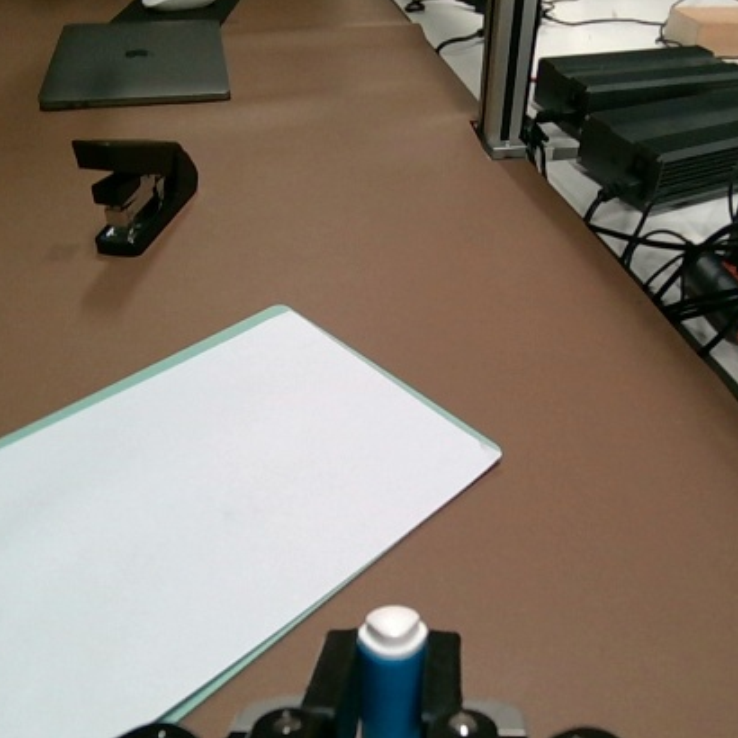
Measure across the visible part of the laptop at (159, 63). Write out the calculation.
Actual span ≈ 21.0 cm
Opposite edges: (49, 67), (224, 61)
Span in pixels = sqrt((224 - 49)^2 + (67 - 61)^2) = 175 px
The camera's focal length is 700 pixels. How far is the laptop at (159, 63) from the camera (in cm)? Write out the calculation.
Distance from the camera = focal length * actual span / span in pixels = 700 * 21.0 / 175 = 84.0 cm
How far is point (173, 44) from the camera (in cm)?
94.1
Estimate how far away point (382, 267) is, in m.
0.577
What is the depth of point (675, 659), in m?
0.334
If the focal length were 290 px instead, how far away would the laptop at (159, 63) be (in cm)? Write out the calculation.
Distance from the camera = focal length * actual span / span in pixels = 290 * 21.0 / 175 = 34.8 cm
